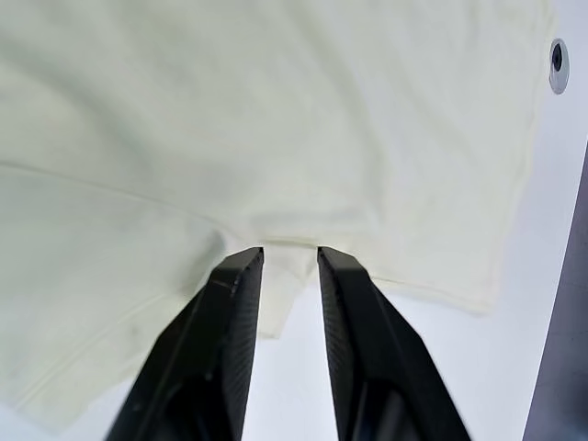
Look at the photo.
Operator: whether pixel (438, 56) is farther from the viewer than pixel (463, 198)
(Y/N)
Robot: N
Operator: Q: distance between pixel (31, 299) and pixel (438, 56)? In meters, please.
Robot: 0.289 meters or so.
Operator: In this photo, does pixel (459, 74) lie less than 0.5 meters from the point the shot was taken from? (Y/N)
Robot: Y
